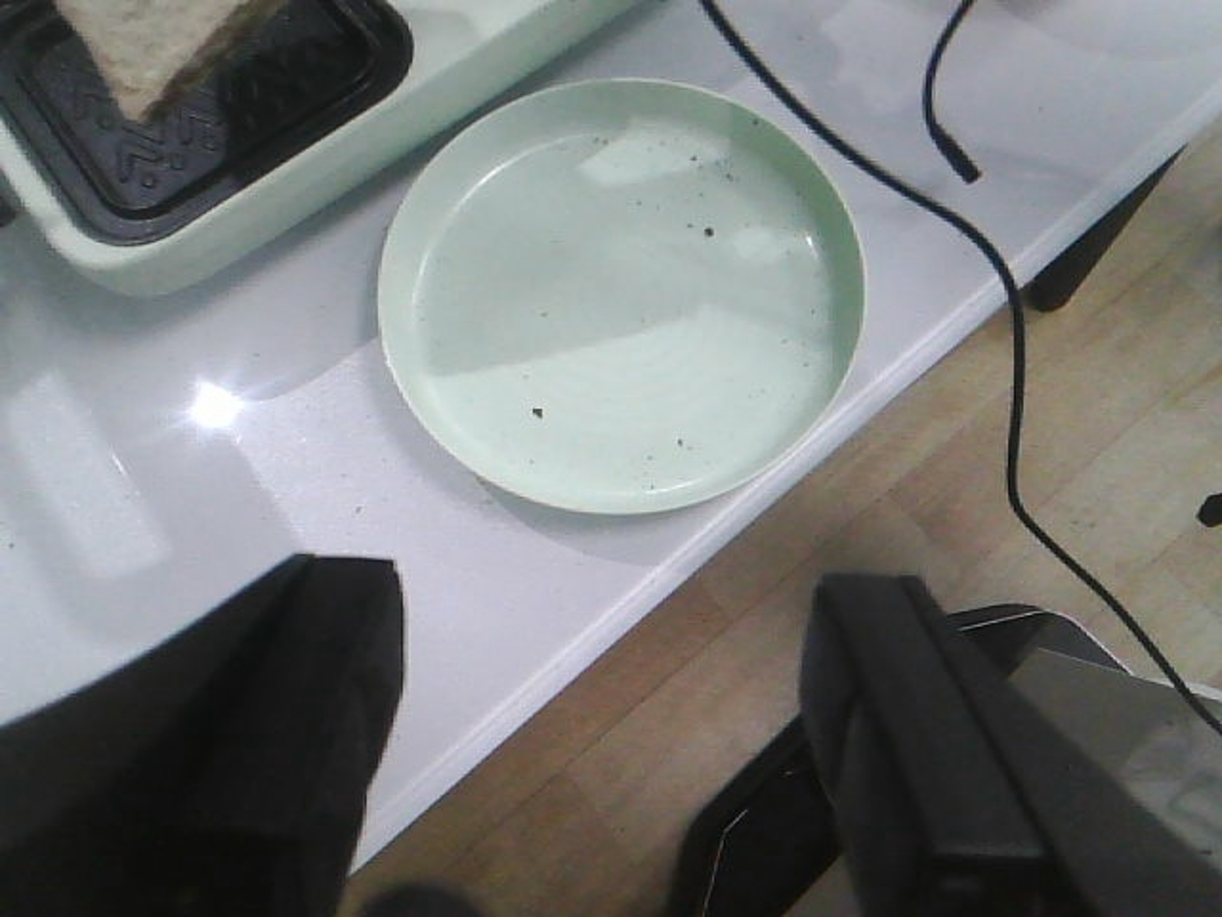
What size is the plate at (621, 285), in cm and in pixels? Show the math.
Actual size ~ 18.4 cm
Opposite edges: (379, 297), (863, 297)
Size in pixels = 863 - 379 = 484 px
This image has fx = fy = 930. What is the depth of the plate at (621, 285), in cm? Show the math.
Distance from the camera = focal length * actual size / size in pixels = 930 * 18.4 / 484 = 35.4 cm
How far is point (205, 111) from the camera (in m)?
0.34
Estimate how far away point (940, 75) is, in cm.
40.9
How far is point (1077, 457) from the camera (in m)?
1.15
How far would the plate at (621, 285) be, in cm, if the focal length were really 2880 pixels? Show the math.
Distance from the camera = focal length * actual size / size in pixels = 2880 * 18.4 / 484 = 109.5 cm
